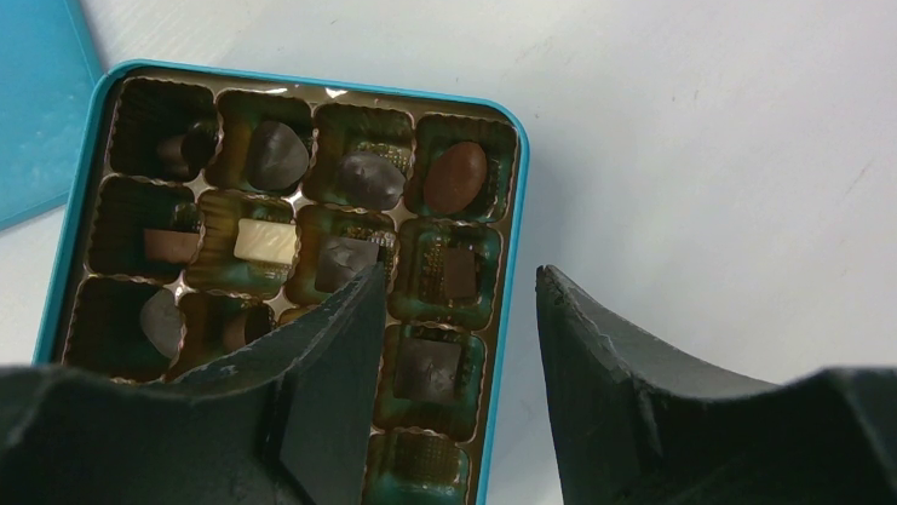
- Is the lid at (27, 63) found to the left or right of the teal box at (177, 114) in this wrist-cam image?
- left
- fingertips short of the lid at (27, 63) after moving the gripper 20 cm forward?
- no
